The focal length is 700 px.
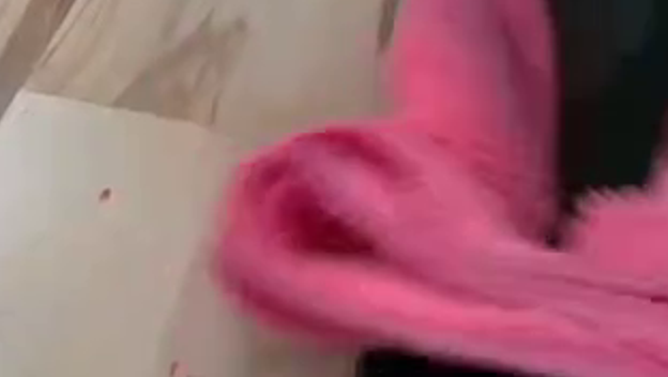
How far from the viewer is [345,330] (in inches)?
3.70

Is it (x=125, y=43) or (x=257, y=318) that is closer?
(x=257, y=318)

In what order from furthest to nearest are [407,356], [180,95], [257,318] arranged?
[180,95] > [257,318] > [407,356]

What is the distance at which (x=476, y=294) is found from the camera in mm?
90

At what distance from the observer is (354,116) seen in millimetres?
133

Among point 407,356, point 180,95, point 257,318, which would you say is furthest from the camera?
point 180,95

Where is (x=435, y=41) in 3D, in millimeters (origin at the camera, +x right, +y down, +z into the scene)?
(18, -25, 119)

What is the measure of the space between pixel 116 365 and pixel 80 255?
0.068 feet

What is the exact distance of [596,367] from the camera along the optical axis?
80mm

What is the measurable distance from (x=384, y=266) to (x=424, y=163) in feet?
0.06

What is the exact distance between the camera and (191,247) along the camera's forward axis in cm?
11.9

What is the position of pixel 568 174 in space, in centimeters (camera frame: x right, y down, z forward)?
(3.6, -0.2, 10.3)

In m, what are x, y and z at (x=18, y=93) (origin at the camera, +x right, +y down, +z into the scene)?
(-0.059, -0.018, 0.136)

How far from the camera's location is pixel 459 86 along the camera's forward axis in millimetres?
114

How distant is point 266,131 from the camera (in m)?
0.13

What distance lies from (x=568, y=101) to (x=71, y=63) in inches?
3.70

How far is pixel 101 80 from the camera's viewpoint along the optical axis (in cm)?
13.8

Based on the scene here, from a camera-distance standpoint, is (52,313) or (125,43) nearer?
(52,313)

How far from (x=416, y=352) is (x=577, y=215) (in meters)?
0.03

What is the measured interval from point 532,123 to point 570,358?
43mm

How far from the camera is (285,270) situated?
0.10 metres

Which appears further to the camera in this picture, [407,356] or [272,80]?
[272,80]
